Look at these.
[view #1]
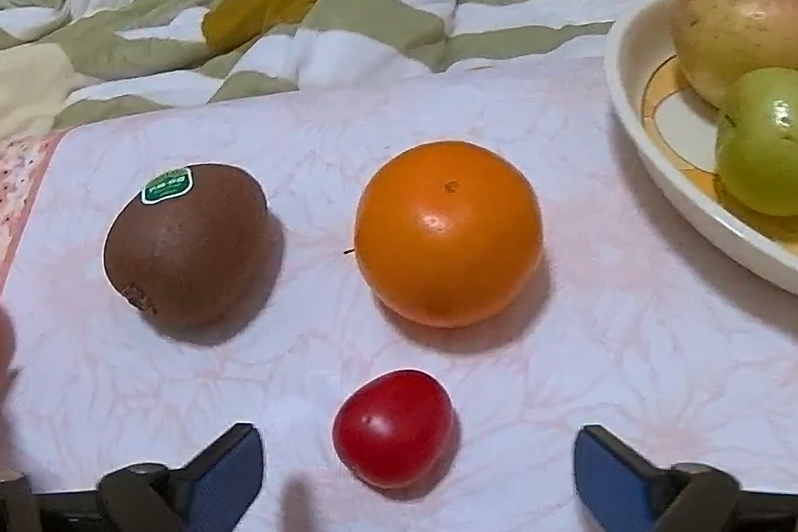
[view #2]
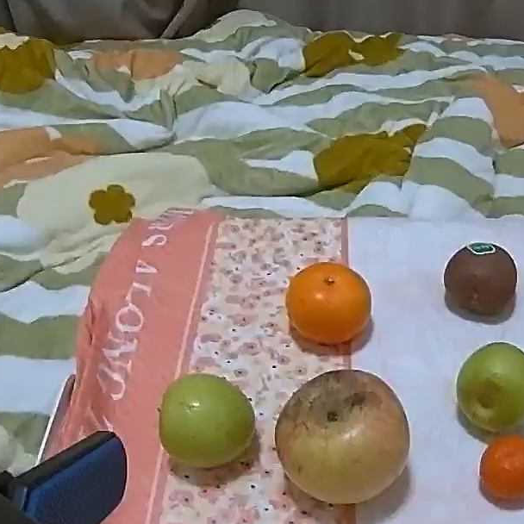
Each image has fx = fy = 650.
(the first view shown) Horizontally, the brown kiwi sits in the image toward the left.
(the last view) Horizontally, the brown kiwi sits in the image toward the right.
